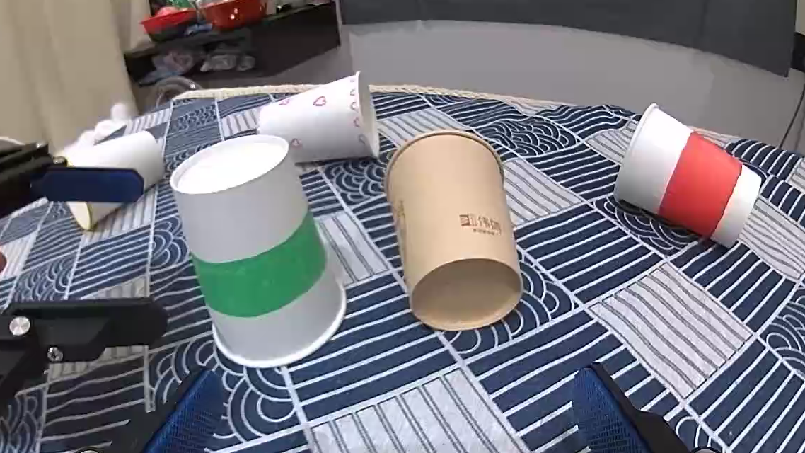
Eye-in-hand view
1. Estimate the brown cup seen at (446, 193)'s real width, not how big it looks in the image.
53 millimetres.
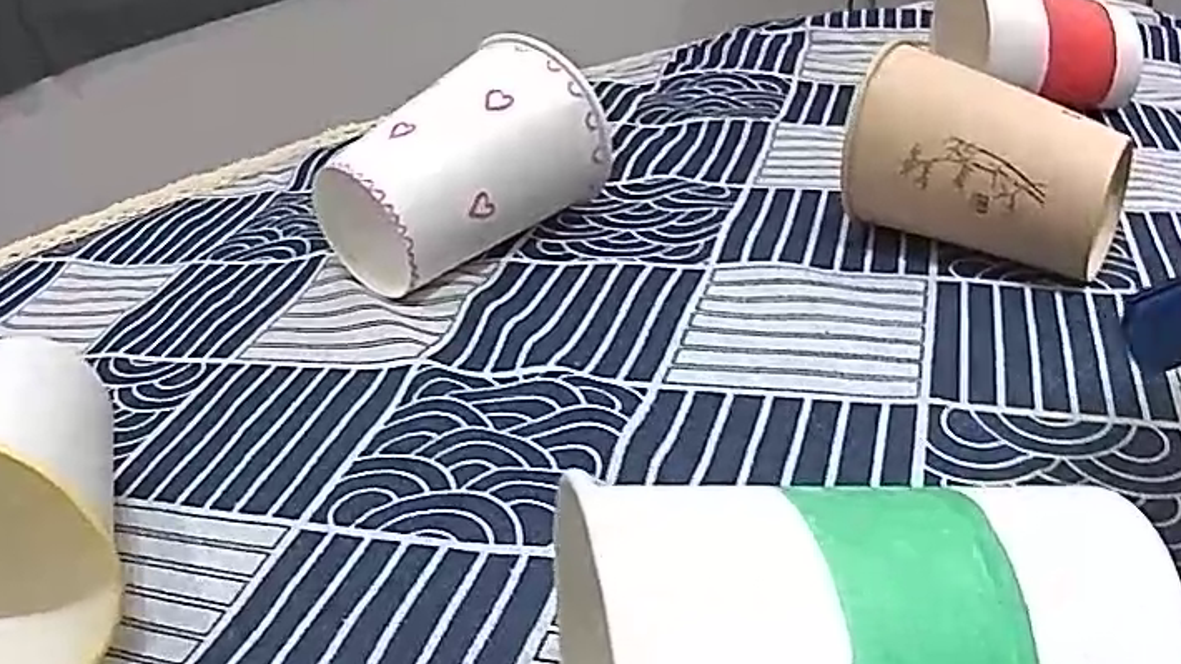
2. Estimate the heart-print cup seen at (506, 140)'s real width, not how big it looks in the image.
60 millimetres.
